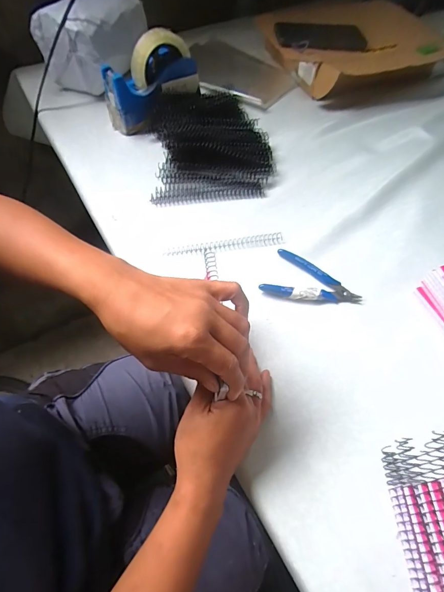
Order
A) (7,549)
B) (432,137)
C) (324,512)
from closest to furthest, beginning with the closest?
(7,549) < (324,512) < (432,137)

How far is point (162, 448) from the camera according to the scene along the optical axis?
45.3 centimetres

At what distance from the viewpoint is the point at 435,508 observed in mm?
242

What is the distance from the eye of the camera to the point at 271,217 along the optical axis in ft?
1.537

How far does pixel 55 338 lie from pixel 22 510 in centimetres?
114.8

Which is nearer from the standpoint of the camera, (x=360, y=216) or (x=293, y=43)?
(x=360, y=216)

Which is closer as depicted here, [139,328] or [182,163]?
[139,328]

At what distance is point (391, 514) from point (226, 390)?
0.192 m

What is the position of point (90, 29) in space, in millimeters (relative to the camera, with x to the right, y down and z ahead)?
(-210, -428, 543)

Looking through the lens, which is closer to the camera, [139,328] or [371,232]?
[139,328]

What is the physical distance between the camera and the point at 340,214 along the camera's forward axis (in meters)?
0.483

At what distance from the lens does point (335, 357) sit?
36.8cm

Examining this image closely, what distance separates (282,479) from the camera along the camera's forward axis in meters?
0.302

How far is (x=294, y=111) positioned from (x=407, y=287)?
1.368ft

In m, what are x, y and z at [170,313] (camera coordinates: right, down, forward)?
(-0.036, 0.013, 0.236)

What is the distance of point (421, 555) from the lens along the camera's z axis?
0.250 metres

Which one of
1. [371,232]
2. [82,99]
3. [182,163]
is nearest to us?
[371,232]

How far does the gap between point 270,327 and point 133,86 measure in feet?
1.513

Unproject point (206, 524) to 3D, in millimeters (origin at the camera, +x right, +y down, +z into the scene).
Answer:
(-12, 181, 258)

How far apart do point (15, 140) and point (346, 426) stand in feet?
3.102

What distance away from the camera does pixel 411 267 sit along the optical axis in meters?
0.426

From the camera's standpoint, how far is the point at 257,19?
0.717 metres

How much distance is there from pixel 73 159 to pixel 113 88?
127mm
